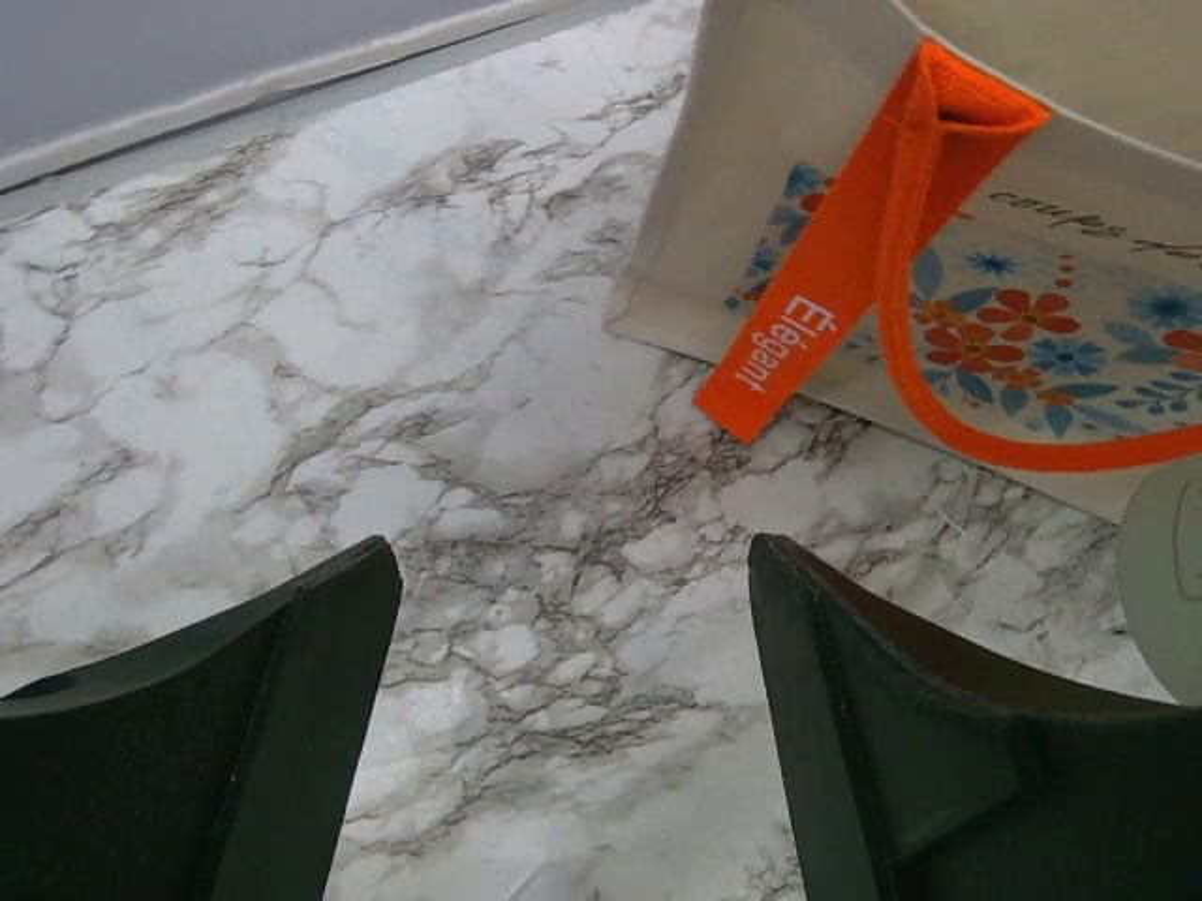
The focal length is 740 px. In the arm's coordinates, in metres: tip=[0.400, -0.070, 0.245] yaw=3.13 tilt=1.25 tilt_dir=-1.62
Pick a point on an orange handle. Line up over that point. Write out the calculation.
Orange handle: at (949, 122)
Where the gripper would land: (551, 669)
Error right in the picture ≈ 0.100 m
Error up in the picture ≈ 0.116 m
Picture right, in the arm's axes = (cos(yaw), sin(yaw)) = (cos(3.13), sin(3.13)) = (-1.000, 0.012)
Picture up, in the arm's axes = (-sin(yaw), cos(yaw)) = (-0.012, -1.000)
Move = error right × picture right + error up × picture up = 0.100 × (-1.000, 0.012) + 0.116 × (-0.012, -1.000) = (-0.101, -0.115) m
Target = tip + move = (0.400, -0.070) + (-0.101, -0.115) = (0.299, -0.185) m
Length of the move = √((-0.101)² + (-0.115)²) = 0.153 m
Lined up before moving (within 0.02 m)? 0.153 ≥ 0.02, so no
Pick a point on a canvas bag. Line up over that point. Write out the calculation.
Canvas bag: at (1037, 348)
Where the gripper would land: (551, 669)
Error right in the picture ≈ 0.232 m
Error up in the picture ≈ 0.141 m
Picture right, in the arm's axes = (cos(yaw), sin(yaw)) = (cos(3.13), sin(3.13)) = (-1.000, 0.012)
Picture up, in the arm's axes = (-sin(yaw), cos(yaw)) = (-0.012, -1.000)
Move = error right × picture right + error up × picture up = 0.232 × (-1.000, 0.012) + 0.141 × (-0.012, -1.000) = (-0.234, -0.138) m
Target = tip + move = (0.400, -0.070) + (-0.234, -0.138) = (0.166, -0.208) m
Length of the move = √((-0.234)² + (-0.138)²) = 0.272 m
Lined up before moving (within 0.02 m)? 0.272 ≥ 0.02, so no
